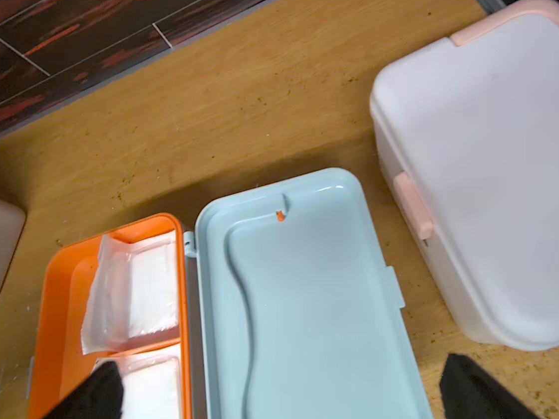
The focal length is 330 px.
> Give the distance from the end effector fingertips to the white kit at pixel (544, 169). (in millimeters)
208
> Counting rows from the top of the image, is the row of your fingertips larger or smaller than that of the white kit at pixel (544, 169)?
larger
